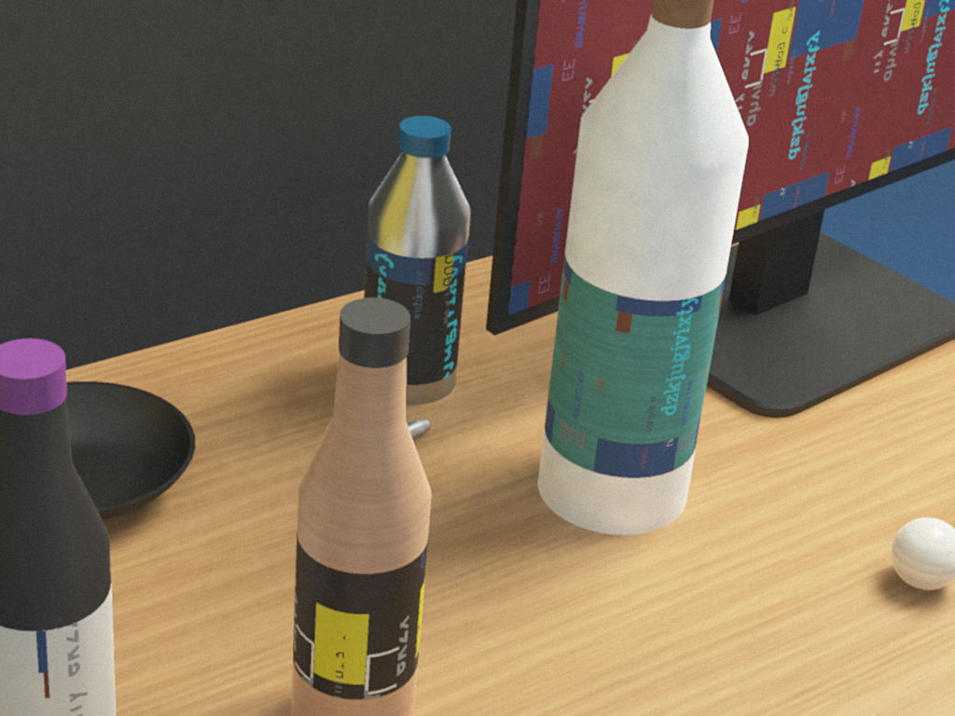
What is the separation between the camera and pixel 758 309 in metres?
1.25

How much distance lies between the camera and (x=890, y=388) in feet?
3.94

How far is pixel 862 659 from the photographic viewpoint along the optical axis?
0.97m

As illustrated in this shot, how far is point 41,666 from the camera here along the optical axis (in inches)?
30.55

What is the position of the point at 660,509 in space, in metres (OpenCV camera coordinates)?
(0.104, 0.086, 1.044)

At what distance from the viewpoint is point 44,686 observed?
2.567ft

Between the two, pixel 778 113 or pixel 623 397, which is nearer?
pixel 623 397

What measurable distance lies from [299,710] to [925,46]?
636 mm

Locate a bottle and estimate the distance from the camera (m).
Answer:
[362,532], 0.803 m

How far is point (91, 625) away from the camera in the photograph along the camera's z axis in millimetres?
780

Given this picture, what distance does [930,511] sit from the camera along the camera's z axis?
1088 mm

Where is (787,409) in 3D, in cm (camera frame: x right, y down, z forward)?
(19.6, 3.3, 115.7)

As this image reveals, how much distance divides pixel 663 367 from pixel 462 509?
0.498 ft

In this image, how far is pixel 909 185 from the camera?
9.737 ft

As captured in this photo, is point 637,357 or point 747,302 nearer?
point 637,357

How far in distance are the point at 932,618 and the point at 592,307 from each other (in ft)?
0.83

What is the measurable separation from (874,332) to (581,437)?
1.028 ft

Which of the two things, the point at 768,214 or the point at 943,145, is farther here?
the point at 943,145
